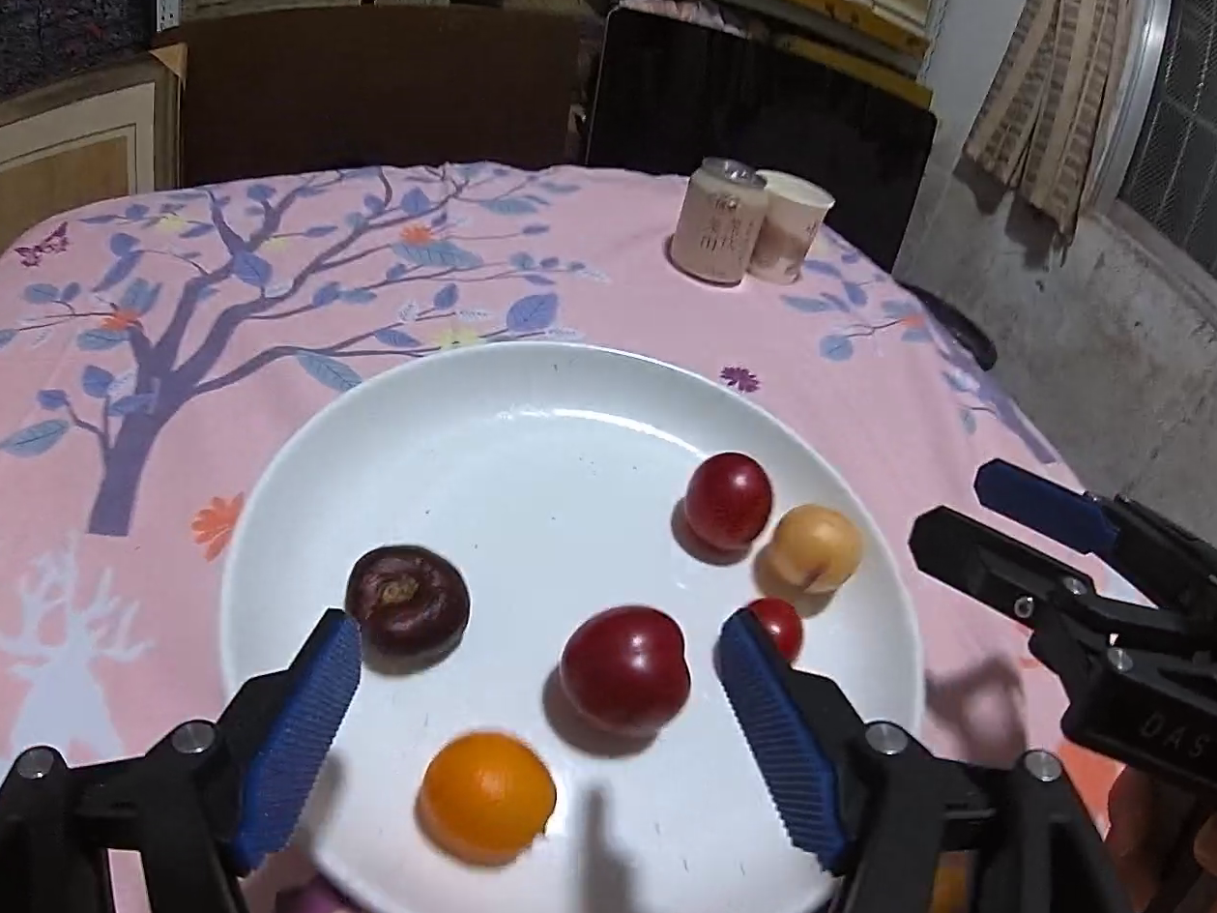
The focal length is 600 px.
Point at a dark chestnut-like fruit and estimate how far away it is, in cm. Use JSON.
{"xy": [410, 601], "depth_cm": 18.5}
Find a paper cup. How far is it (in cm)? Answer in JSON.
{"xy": [796, 203], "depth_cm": 41.0}
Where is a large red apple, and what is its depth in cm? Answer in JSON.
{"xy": [624, 675], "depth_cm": 16.3}
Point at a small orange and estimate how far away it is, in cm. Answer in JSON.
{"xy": [485, 797], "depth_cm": 13.5}
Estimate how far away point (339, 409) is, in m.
0.229
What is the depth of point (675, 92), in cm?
105.6
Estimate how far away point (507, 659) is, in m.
0.200
